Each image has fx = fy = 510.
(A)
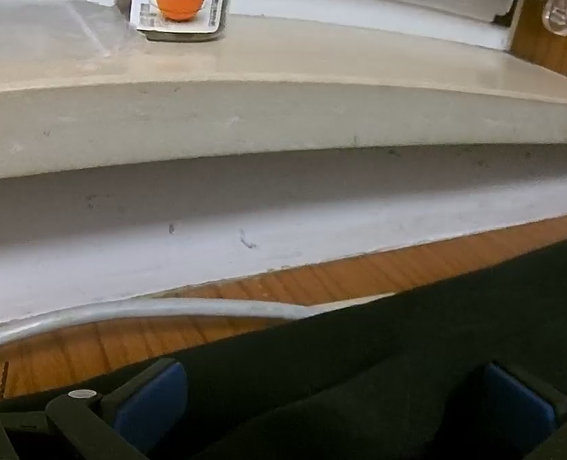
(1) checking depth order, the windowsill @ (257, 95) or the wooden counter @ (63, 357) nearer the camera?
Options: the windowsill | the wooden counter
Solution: the windowsill
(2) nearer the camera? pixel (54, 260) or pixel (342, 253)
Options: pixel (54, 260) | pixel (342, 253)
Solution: pixel (54, 260)
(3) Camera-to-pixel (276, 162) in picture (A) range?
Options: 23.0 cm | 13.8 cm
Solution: 23.0 cm
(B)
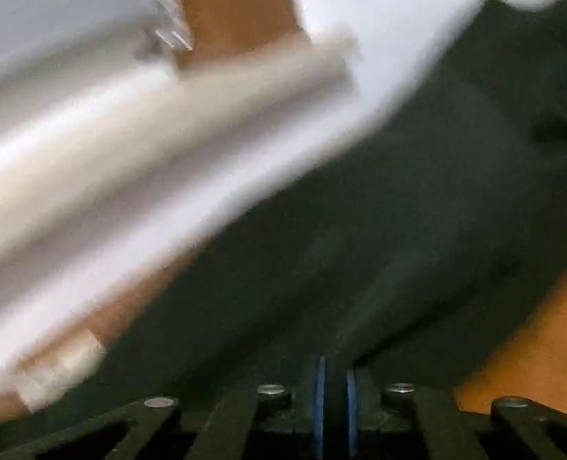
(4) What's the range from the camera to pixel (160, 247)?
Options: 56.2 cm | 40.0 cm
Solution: 40.0 cm
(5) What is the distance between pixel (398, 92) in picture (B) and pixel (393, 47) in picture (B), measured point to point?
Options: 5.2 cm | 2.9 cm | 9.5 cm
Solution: 5.2 cm
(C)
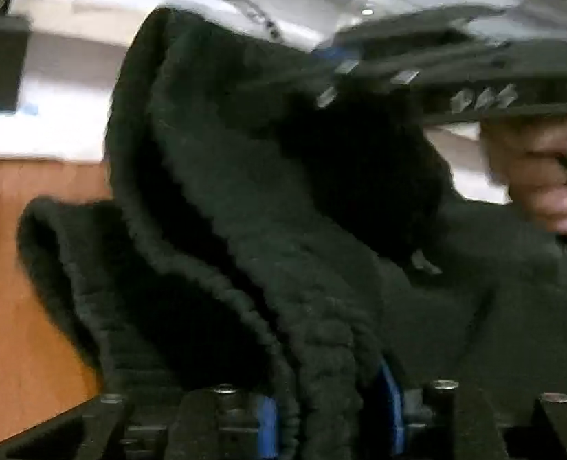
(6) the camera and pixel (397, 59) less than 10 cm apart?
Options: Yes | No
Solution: No
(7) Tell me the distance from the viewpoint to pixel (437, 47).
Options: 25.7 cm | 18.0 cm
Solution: 18.0 cm
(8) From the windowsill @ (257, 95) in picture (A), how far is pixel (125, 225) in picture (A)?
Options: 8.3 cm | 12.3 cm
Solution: 8.3 cm
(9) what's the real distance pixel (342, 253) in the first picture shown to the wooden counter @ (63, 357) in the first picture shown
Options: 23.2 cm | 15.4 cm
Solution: 15.4 cm
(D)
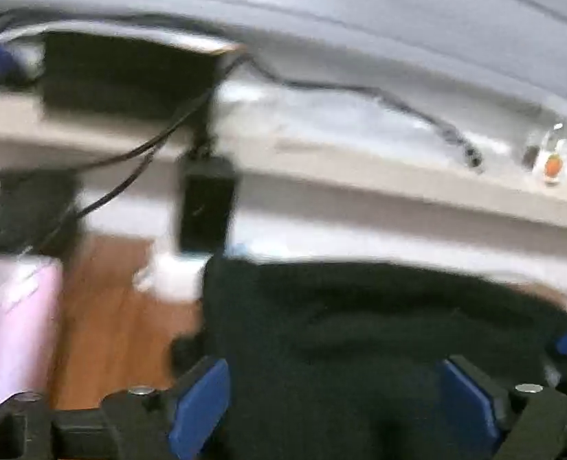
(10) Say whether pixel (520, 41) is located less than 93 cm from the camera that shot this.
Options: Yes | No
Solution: Yes
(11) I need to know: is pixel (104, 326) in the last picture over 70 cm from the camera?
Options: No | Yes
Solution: No
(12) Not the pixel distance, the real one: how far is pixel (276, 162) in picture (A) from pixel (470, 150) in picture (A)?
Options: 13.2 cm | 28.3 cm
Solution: 13.2 cm
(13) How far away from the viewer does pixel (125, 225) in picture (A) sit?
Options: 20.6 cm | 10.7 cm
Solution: 20.6 cm
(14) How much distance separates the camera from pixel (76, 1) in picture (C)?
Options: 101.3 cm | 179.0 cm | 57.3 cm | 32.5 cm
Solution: 32.5 cm
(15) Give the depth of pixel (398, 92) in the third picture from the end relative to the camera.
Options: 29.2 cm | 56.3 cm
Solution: 56.3 cm
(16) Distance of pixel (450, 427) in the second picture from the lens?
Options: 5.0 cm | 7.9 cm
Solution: 7.9 cm
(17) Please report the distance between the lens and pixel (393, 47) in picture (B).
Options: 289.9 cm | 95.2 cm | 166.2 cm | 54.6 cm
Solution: 54.6 cm
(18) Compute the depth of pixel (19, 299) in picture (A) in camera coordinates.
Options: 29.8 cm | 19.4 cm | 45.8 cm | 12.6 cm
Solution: 19.4 cm
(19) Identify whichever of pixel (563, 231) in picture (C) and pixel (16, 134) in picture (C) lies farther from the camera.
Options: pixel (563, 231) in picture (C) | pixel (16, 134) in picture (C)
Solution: pixel (16, 134) in picture (C)
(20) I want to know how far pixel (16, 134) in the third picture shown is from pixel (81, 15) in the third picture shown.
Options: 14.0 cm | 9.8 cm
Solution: 9.8 cm
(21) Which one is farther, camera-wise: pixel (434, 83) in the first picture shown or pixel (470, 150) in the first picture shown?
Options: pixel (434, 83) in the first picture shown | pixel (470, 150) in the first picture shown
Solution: pixel (470, 150) in the first picture shown
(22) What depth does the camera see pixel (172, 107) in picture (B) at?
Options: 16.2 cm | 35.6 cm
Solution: 35.6 cm
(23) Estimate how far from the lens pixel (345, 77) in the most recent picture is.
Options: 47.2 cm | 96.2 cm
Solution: 47.2 cm
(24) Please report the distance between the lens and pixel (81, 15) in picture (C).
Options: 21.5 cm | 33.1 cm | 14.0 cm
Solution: 33.1 cm
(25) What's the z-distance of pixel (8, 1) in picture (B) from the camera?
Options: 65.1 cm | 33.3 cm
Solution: 33.3 cm
